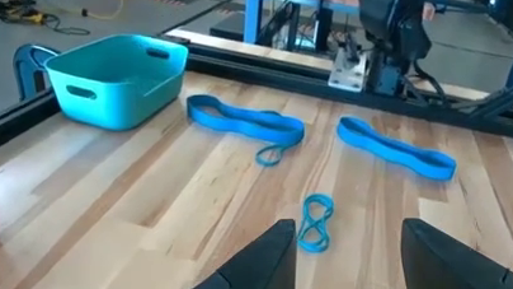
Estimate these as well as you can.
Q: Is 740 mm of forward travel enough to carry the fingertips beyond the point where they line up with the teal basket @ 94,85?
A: yes
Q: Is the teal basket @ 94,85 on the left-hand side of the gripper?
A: yes
